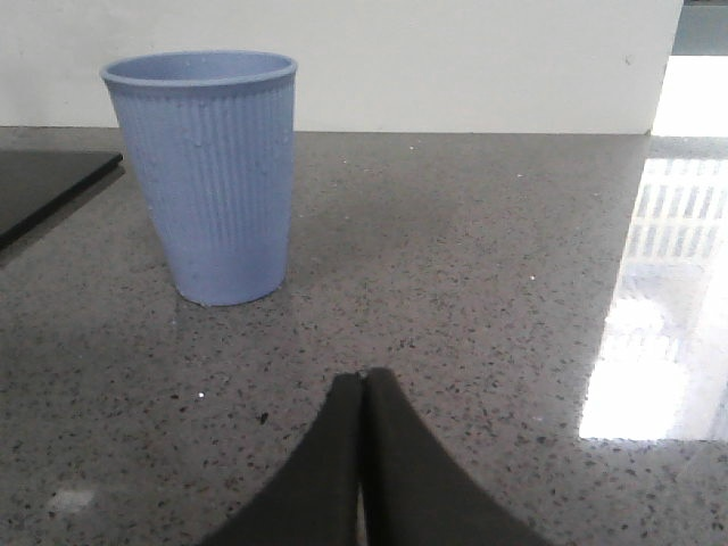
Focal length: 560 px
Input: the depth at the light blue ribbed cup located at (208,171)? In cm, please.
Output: 23.1 centimeters
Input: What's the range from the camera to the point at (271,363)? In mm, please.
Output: 233 millimeters
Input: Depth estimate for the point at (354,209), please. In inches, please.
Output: 15.0 inches
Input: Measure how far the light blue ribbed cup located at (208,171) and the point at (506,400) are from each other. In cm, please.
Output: 15.0 centimeters
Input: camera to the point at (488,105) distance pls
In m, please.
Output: 0.529 meters
